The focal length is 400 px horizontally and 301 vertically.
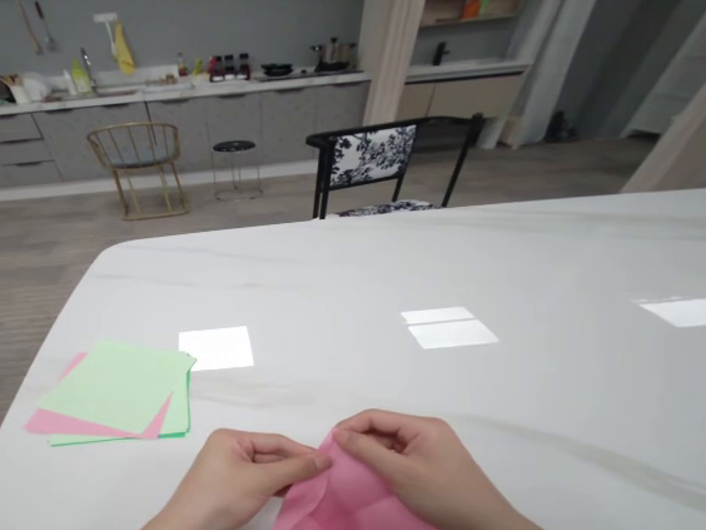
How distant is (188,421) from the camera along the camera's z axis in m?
0.355

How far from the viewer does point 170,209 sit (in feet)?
9.275

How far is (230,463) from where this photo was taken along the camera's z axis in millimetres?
228

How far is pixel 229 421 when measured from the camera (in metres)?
0.353

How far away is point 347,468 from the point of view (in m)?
0.270

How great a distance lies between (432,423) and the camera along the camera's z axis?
0.278 m

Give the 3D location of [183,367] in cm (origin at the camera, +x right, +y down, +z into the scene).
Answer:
(-19.6, 15.9, 42.5)

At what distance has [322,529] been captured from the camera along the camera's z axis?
0.251 m

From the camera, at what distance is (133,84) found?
3.108 metres

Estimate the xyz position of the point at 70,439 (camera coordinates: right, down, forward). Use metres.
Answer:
(-0.278, 0.229, 0.307)

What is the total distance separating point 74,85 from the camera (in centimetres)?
302.6

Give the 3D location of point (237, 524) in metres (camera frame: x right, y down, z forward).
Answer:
(-0.063, 0.207, 0.198)
